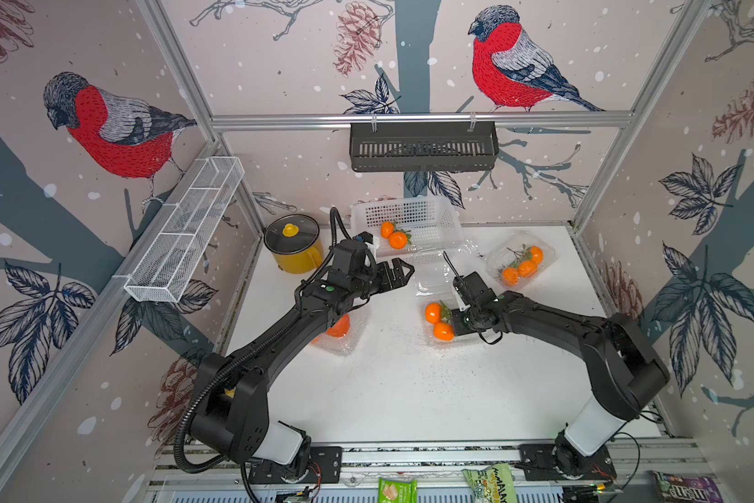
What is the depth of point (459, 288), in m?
0.76
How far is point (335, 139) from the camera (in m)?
1.02
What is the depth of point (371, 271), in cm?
74.4
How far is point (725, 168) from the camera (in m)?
0.65
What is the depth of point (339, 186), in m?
1.15
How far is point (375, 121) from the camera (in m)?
0.92
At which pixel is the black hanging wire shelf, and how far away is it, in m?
(374, 148), 0.955 m
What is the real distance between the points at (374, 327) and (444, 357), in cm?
21.8
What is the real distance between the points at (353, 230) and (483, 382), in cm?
59.9
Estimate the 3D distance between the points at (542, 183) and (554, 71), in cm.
36.9
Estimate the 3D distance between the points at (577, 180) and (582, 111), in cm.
25.3
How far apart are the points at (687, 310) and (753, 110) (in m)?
0.42
